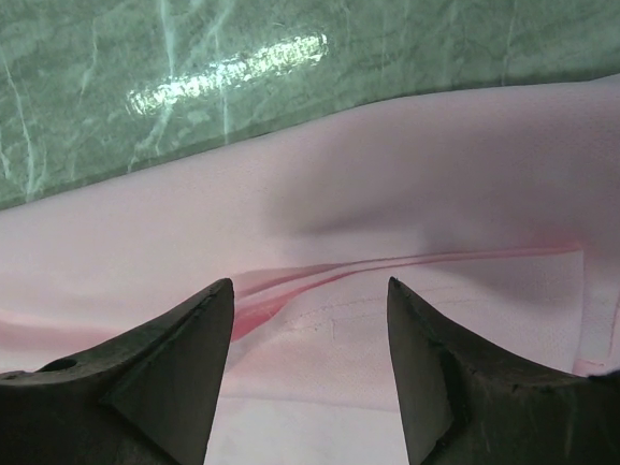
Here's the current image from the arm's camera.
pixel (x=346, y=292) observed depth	17.7 cm
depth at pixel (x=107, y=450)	6.6 cm
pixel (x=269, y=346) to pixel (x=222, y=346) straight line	6.5 cm
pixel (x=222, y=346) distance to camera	13.3 cm
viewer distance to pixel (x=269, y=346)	19.5 cm
